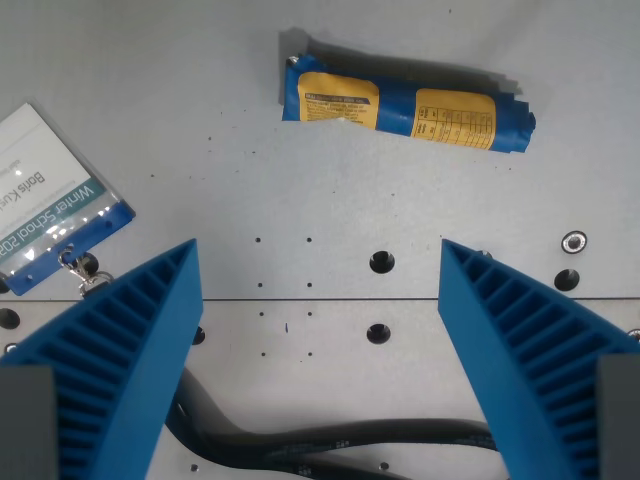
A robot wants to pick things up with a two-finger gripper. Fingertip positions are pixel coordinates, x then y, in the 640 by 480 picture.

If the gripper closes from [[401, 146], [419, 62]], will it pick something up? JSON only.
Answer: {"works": true}

